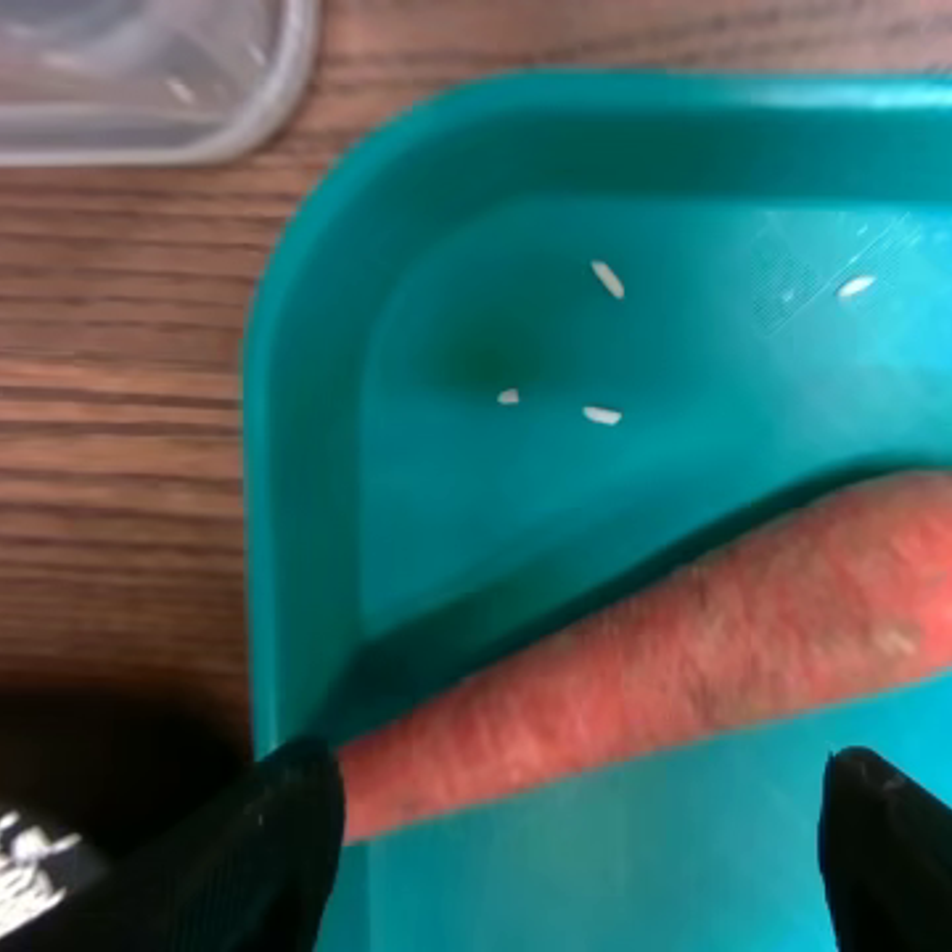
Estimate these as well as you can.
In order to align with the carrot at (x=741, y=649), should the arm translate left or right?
right
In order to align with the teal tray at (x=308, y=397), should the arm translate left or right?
left
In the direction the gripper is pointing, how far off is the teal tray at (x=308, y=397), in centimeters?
roughly 5.4 cm
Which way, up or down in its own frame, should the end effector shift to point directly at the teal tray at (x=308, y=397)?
up
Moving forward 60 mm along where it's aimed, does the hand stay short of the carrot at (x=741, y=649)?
no
